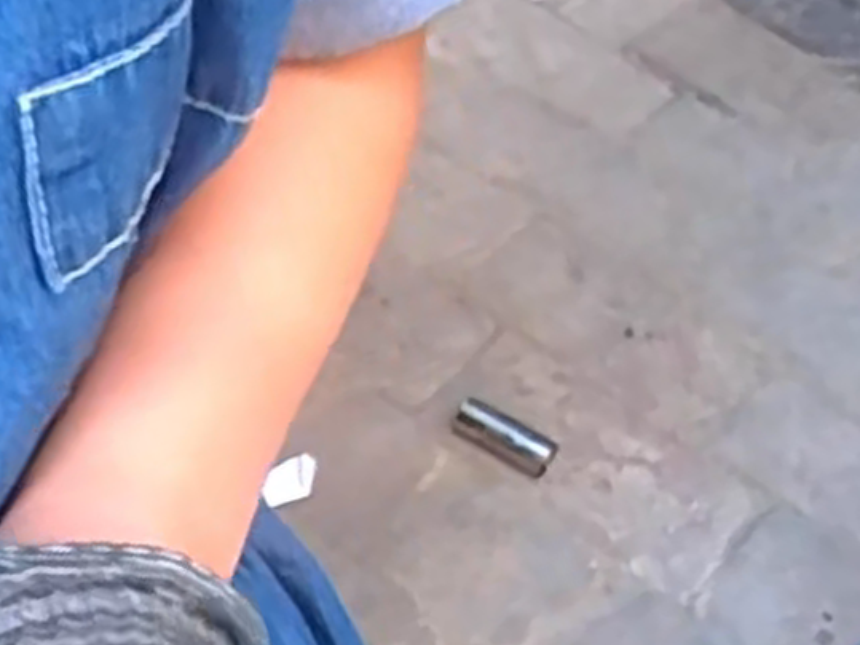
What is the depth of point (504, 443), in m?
0.85
